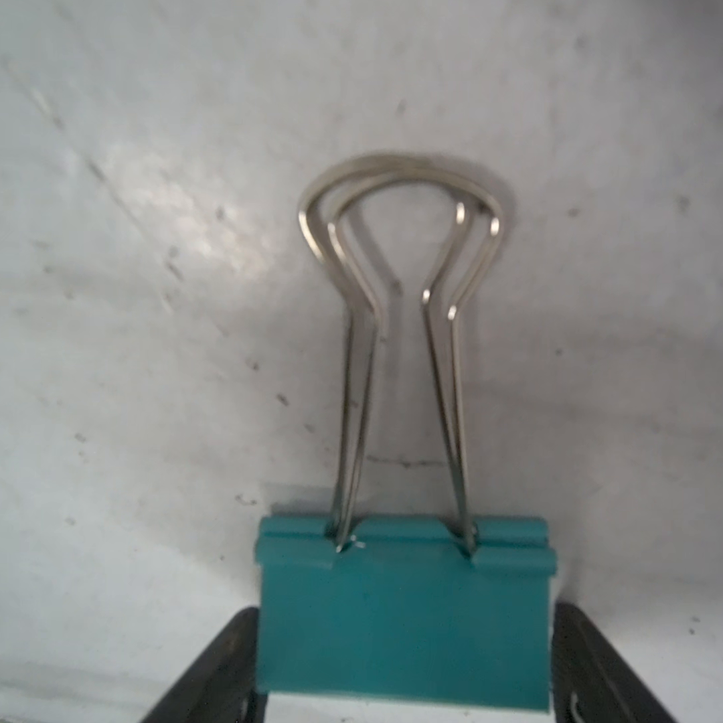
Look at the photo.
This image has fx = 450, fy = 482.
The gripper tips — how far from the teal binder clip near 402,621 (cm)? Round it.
2 centimeters
